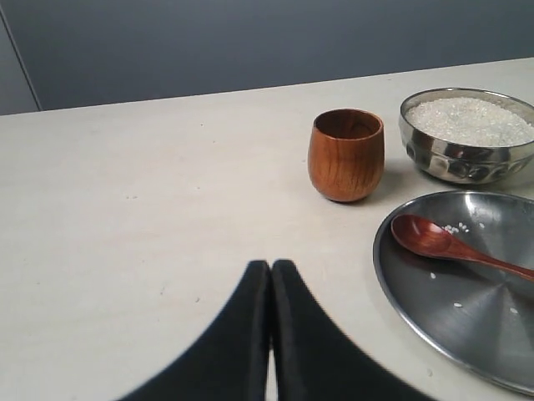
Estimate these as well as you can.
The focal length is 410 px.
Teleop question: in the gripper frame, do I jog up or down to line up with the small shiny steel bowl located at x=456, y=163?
Down
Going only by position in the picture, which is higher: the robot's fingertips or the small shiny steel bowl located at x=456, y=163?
The small shiny steel bowl located at x=456, y=163
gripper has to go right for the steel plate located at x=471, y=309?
Yep
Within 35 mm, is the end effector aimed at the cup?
Nope
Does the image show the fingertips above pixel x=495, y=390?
Yep
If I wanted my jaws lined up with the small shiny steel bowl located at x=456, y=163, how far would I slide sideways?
Right by 176 mm
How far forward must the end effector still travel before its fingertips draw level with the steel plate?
Roughly 151 mm
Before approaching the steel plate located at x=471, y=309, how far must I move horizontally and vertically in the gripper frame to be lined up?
Right by 149 mm and down by 122 mm
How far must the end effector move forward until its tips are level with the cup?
Roughly 255 mm
